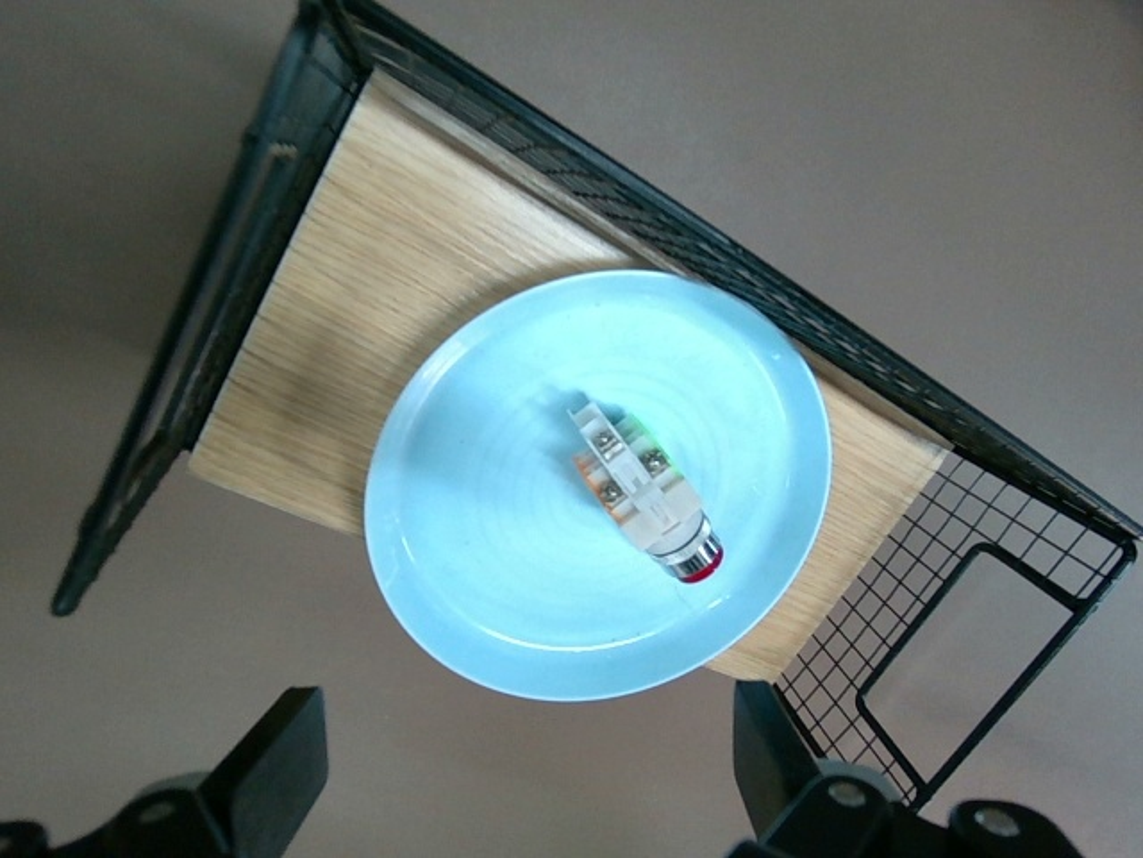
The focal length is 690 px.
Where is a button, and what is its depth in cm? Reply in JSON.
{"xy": [643, 496], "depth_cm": 24.8}
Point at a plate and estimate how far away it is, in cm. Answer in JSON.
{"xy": [468, 538], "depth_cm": 27.7}
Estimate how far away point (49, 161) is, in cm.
33.4
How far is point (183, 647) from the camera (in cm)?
45.3
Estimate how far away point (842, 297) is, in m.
0.454
